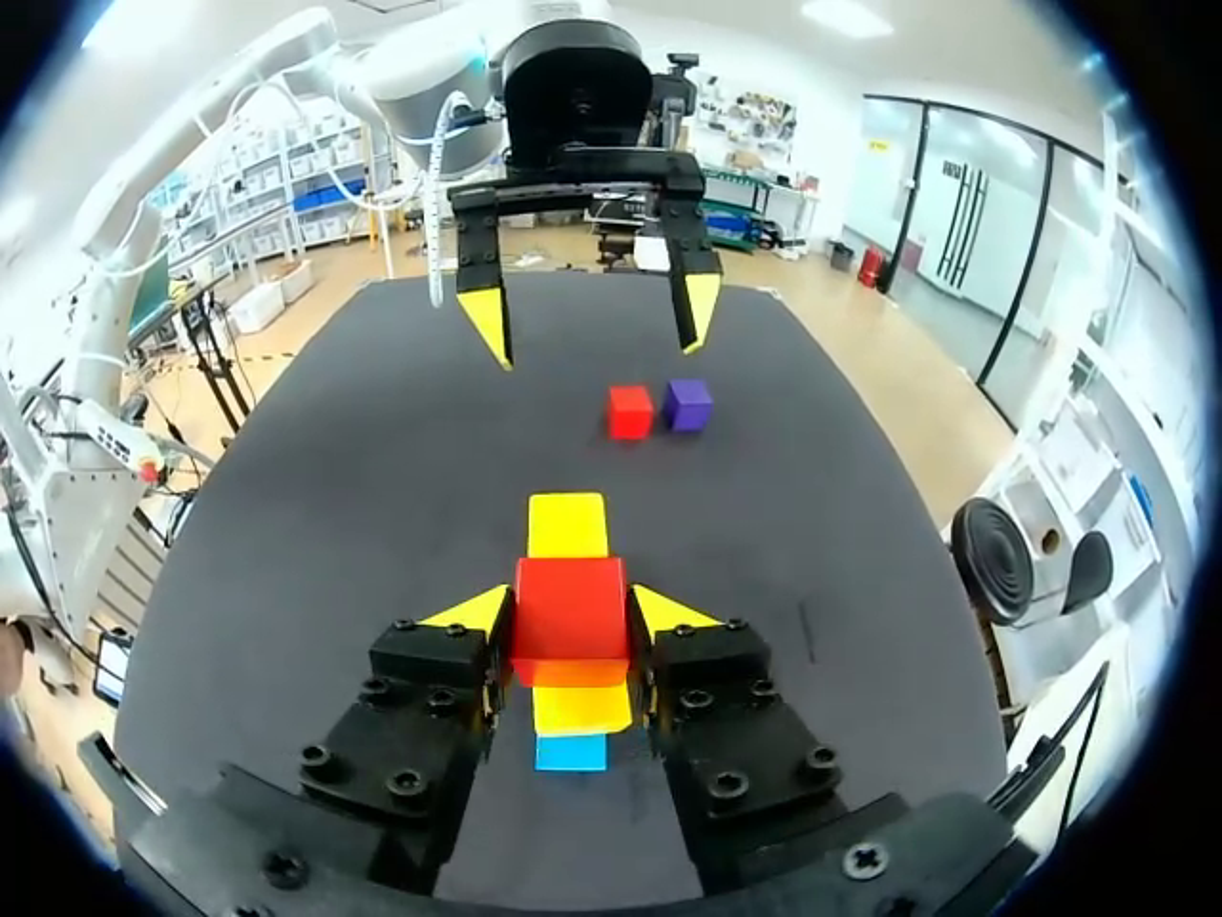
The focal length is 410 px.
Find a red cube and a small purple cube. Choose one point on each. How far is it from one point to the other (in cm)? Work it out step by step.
Red cube: at (631, 405), depth ≈ 30.6 cm
Small purple cube: at (690, 402), depth ≈ 31.5 cm
Difference in the image plane ≈ 4.9 cm
Depth difference = 31.5 − 30.6 = 0.9 cm
Straight-line distance = √(difference in the image plane² + depth difference²) = √(4.9² + 0.9²) = 5.0 cm
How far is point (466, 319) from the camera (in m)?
0.456
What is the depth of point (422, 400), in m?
0.345
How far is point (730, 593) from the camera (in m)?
0.224
